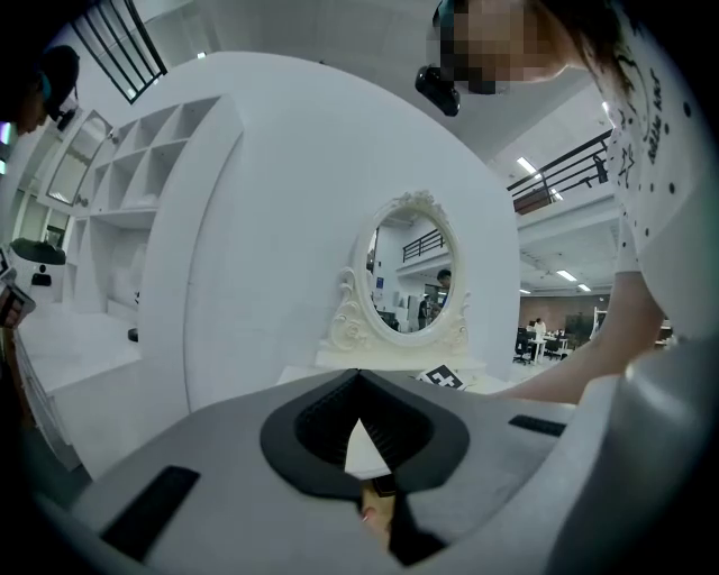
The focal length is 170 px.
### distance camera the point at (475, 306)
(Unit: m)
The point at (475, 306) sits about 0.802 meters away.

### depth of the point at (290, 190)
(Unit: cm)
67.0 centimeters.

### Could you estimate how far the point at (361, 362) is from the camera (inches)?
I'd say 22.3 inches.

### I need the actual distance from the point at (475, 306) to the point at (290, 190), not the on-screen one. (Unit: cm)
It's about 108.3 centimeters.

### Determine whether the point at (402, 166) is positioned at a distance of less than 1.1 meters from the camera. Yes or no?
yes

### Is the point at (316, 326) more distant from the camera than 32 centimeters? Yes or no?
yes

